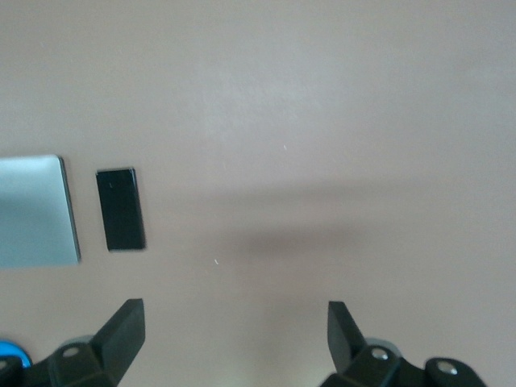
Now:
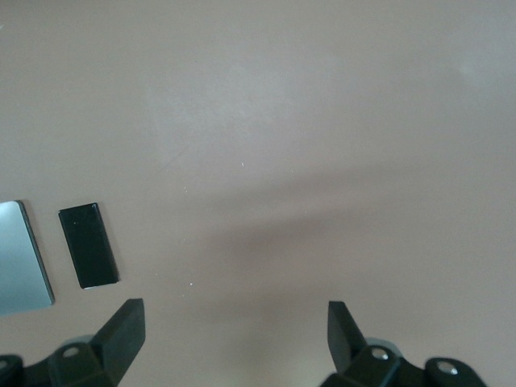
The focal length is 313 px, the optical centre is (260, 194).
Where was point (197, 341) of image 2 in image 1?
[214, 320]
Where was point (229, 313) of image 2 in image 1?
[250, 296]
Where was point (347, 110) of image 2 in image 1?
[399, 105]
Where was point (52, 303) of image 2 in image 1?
[78, 260]
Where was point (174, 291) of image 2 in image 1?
[198, 266]
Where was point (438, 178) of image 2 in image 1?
[484, 187]
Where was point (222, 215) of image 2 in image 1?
[256, 196]
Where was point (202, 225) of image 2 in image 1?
[236, 204]
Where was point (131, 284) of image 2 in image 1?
[156, 253]
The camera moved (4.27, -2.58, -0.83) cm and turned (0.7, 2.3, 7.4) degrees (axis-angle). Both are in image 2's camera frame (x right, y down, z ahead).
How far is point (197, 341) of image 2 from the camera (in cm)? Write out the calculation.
Same point in image 1: (214, 320)
Lens distortion: small
Without the rotation = (214, 320) rotated by (-0.7, -2.3, -7.4) degrees = (218, 331)
Parallax in x = 218 - 197 = 21 px
Pixels from centre = 218 - 260 = -42 px
Depth = (focal length * move right - pixels from centre * move ahead) / parallax = (313 * 4.27 - (-42) * (-0.83)) / 21 = (1336.51 - 34.86) / 21 = 1301.65 / 21 = 62.0 cm
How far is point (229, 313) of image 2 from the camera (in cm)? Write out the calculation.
Same point in image 1: (250, 296)
Lens distortion: small
Without the rotation = (250, 296) rotated by (-0.7, -2.3, -7.4) degrees = (251, 302)
Parallax in x = 251 - 229 = 22 px
Pixels from centre = 251 - 260 = -9 px
Depth = (focal length * move right - pixels from centre * move ahead) / parallax = (313 * 4.27 - (-9) * (-0.83)) / 22 = (1336.51 - 7.47) / 22 = 1329.04 / 22 = 60.4 cm
